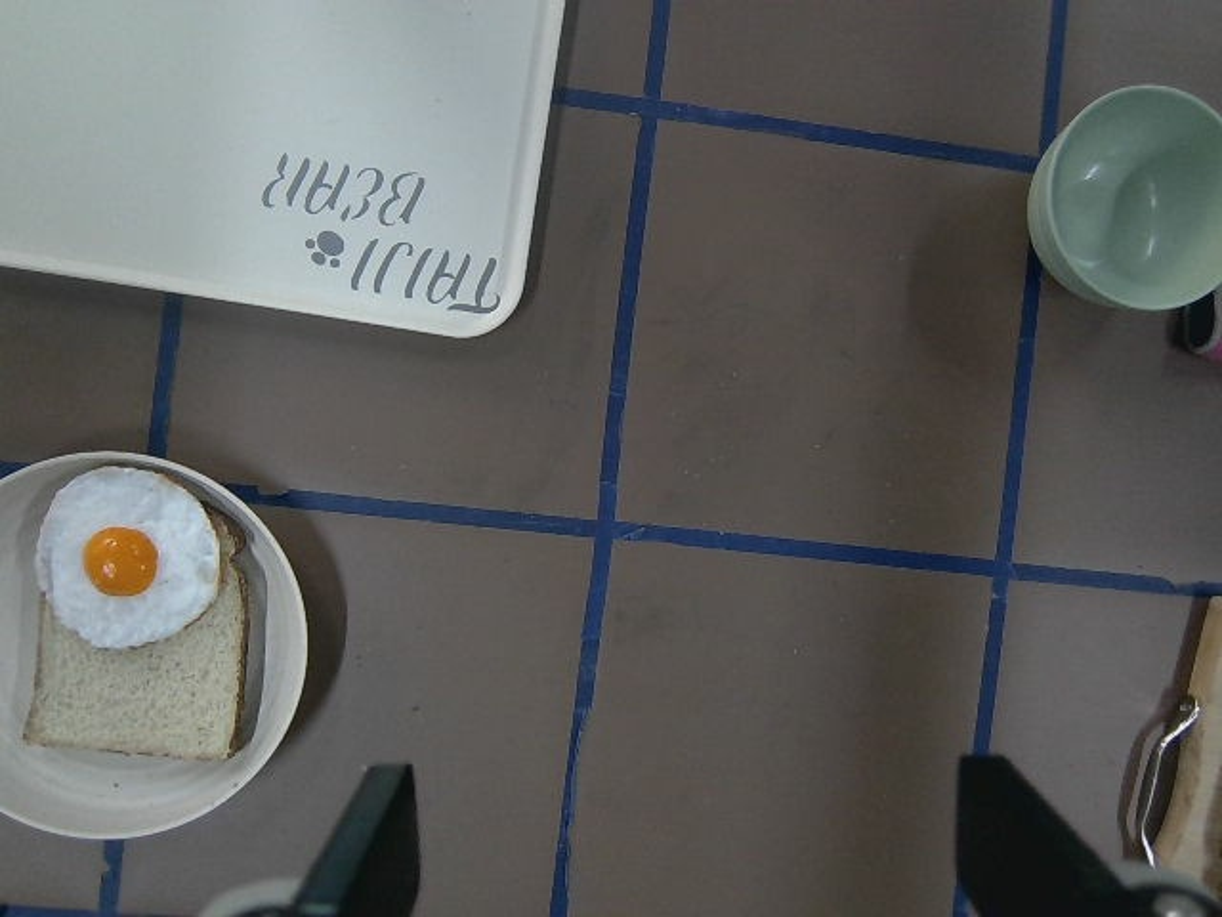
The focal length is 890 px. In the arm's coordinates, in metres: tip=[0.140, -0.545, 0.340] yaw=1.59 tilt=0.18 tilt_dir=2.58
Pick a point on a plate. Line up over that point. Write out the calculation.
Plate: pixel (79, 793)
Going straight down, the gripper lands at: (578, 588)
Error right in the picture: about -0.267 m
Error up in the picture: about -0.100 m
Picture right, in the arm's axes = (cos(yaw), sin(yaw)) = (cos(1.59), sin(1.59)) = (-0.019, 1.000)
Picture up, in the arm's axes = (-sin(yaw), cos(yaw)) = (-1.000, -0.019)
Move = error right * picture right + error up * picture up = -0.267 * (-0.019, 1.000) + (-0.100) * (-1.000, -0.019) = (0.105, -0.265) m
Target = tip + move = (0.140, -0.545) + (0.105, -0.265) = (0.245, -0.810) m
Distance to move = sqrt(0.105^2 + (-0.265)^2) = 0.285 m
Lined up to begin with (within 0.02 m)? 0.285 >= 0.02, so no
